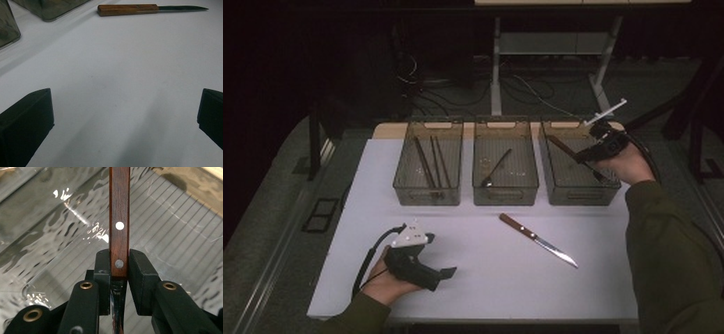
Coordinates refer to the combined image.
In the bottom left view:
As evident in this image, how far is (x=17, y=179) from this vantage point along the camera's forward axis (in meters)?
0.216

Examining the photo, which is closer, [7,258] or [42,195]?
[7,258]

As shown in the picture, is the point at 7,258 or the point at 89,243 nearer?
the point at 7,258

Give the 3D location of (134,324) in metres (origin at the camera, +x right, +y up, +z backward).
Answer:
(0.025, -0.081, -0.166)

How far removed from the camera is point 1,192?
0.209 meters

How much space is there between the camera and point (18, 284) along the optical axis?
173 millimetres

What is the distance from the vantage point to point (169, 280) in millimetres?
180

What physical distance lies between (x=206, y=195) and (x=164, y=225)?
0.067 m

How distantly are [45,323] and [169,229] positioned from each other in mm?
183

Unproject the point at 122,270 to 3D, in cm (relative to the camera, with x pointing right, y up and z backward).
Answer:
(0.6, -1.1, -8.6)

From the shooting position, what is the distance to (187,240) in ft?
0.636

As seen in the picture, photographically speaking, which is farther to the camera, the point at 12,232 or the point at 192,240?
the point at 192,240

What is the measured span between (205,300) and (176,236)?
79 mm

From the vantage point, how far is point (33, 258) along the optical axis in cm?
15.4

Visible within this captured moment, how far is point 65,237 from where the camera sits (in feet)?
0.563

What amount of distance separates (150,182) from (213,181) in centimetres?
7.5

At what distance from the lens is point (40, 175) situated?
130 millimetres
